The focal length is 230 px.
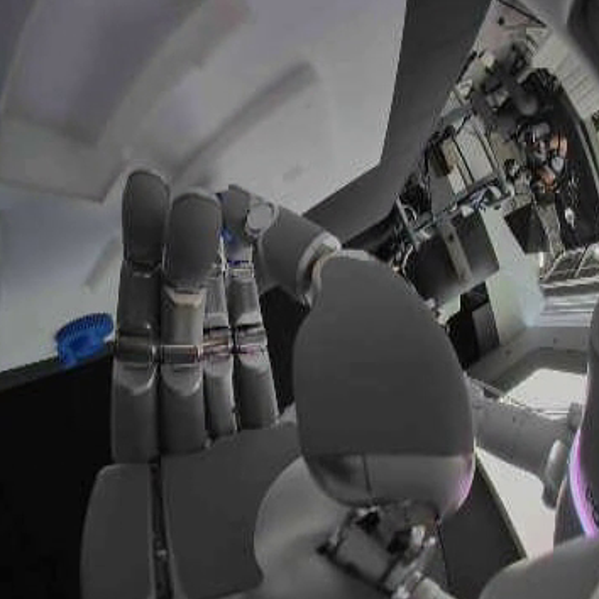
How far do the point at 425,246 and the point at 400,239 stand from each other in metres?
0.247

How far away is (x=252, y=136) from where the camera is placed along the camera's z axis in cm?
9.7

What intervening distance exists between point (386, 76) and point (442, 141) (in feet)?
4.190

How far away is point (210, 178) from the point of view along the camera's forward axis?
10.7cm

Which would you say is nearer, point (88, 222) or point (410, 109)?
point (88, 222)

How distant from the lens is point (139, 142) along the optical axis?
0.211 ft

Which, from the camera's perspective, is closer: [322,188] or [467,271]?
[322,188]

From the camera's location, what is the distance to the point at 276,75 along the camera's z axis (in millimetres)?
73

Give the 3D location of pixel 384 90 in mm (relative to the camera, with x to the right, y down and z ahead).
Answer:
(54, -100, 110)

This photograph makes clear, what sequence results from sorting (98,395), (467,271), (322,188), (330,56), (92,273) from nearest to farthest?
(330,56)
(92,273)
(322,188)
(98,395)
(467,271)

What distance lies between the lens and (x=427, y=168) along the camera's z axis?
1.133 metres

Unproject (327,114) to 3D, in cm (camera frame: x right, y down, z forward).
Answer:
(1.7, -8.2, 11.0)

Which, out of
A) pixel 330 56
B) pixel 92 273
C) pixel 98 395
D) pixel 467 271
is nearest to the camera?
pixel 330 56

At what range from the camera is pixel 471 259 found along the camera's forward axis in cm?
99.5

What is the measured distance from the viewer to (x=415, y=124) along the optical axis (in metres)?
0.175

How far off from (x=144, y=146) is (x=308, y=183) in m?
0.133

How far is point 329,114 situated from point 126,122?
10.1cm

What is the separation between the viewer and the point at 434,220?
3.414ft

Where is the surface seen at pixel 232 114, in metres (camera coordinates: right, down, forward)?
(-0.026, -0.062, 0.080)

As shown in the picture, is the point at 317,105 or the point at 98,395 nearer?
the point at 317,105

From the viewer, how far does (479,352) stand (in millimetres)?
2610

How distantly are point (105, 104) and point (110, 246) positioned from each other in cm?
8.1

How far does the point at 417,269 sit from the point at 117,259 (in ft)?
4.346
